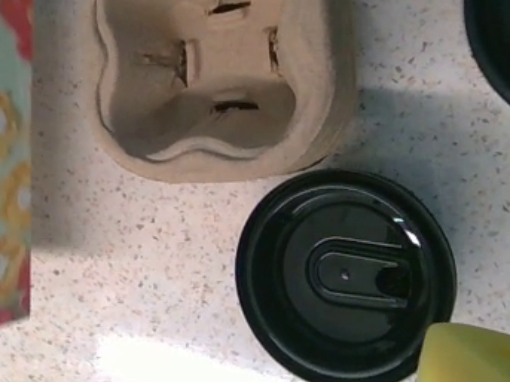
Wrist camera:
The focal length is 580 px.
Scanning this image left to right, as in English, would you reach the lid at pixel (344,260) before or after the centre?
After
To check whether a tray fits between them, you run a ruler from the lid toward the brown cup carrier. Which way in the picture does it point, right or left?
Left
